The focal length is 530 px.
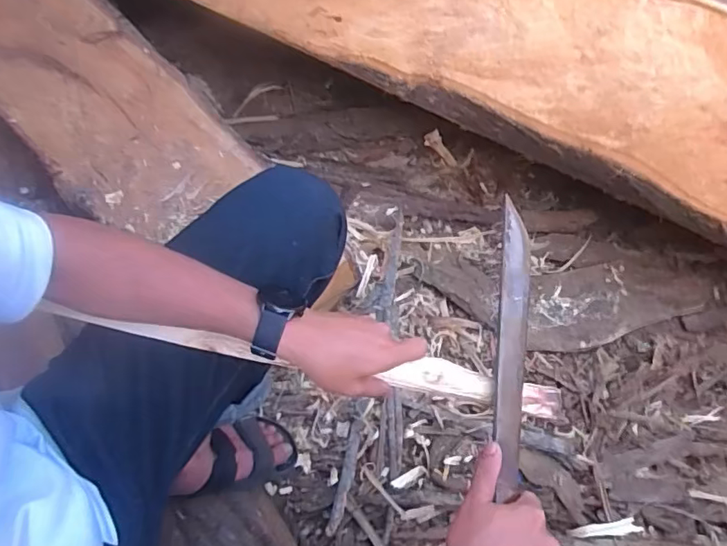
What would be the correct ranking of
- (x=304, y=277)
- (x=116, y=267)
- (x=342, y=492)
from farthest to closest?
(x=342, y=492) > (x=304, y=277) > (x=116, y=267)

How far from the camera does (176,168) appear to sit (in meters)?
0.864

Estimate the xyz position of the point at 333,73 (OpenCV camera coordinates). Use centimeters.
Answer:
(-6.6, -43.6, 115.4)

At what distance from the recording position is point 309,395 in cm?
93.4

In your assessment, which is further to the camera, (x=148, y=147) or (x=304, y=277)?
(x=148, y=147)

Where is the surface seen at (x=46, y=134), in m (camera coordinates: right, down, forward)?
(-0.541, -0.236, 0.903)

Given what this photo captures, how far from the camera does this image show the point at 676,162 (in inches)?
30.16

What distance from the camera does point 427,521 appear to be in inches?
33.84

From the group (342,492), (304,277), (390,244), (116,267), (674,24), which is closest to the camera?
(116,267)

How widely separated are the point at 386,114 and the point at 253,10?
0.335 metres

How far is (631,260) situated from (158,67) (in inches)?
36.25

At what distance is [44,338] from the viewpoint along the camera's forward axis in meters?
0.802

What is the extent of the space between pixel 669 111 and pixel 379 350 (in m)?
0.583

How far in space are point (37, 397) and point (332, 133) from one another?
737 millimetres

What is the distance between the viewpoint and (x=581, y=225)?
1.027m

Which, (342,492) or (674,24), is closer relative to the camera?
(674,24)

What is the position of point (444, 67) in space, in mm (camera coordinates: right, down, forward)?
(125, -319, 822)

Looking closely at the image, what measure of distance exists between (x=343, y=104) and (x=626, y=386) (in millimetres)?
767

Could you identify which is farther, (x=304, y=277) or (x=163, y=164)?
(x=163, y=164)

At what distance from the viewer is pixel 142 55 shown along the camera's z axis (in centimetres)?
90.5

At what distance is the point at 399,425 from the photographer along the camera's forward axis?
0.908m

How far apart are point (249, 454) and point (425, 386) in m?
0.392

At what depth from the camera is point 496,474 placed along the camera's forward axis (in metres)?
0.458
